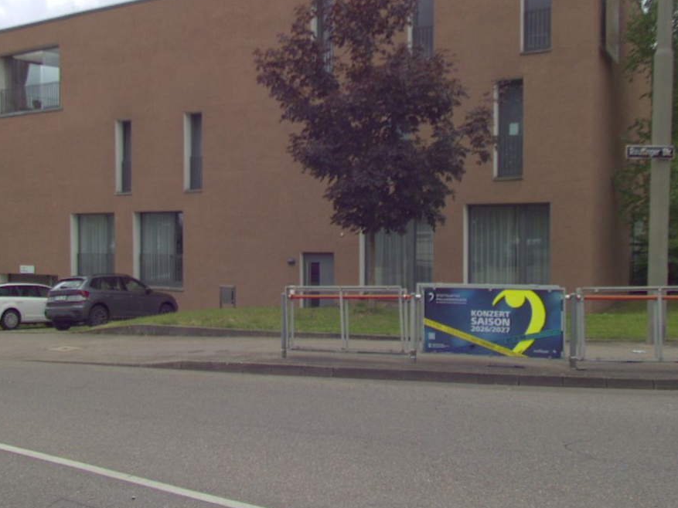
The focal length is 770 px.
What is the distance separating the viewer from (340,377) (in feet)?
35.2

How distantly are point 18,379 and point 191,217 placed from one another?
1424 centimetres

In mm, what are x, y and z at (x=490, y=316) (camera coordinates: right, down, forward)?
(1992, 817, 10572)

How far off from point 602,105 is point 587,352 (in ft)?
41.7

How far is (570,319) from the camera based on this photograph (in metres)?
10.3

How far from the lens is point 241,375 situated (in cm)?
1139

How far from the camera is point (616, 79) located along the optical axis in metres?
23.7

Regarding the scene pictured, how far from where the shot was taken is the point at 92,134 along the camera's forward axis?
89.8ft

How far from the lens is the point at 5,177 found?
96.9 ft

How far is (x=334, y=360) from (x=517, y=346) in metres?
2.66

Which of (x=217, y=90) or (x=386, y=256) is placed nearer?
(x=386, y=256)

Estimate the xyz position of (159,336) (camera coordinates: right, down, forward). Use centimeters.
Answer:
(-409, 183, 1718)

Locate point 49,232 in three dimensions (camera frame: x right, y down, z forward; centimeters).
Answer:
(-1108, -79, 2845)

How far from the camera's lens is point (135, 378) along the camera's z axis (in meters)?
11.2

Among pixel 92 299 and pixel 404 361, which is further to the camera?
pixel 92 299

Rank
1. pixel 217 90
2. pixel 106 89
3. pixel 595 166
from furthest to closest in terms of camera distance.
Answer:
pixel 106 89
pixel 217 90
pixel 595 166

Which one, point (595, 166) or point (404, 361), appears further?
point (595, 166)

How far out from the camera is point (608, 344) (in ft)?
42.8

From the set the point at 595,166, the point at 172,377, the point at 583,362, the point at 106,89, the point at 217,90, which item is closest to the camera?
the point at 583,362

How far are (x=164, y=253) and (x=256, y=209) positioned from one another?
456 centimetres

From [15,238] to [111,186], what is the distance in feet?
17.8

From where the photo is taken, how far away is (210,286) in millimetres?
25174

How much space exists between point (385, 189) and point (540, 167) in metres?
6.06
